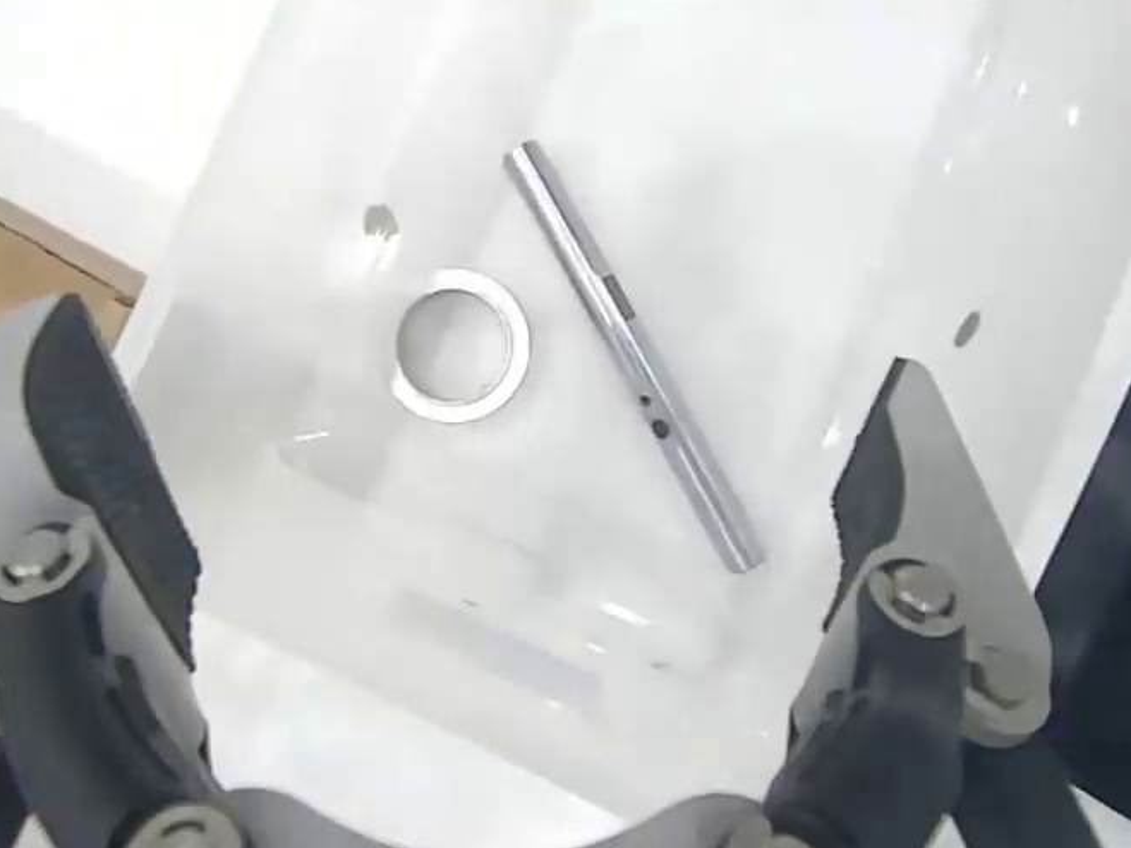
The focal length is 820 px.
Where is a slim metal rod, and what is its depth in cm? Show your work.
Pixel: (635, 380)
Edges: (518, 145), (752, 571)
Apparent span = sqrt((752 - 518)^2 + (571 - 145)^2) = 486 px
True span: about 15.6 cm
Distance = focal length * true span / apparent span = 820 * 15.6 / 486 = 26.3 cm
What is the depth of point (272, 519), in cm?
27.7
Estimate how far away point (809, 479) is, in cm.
26.0
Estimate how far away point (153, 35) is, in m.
0.292
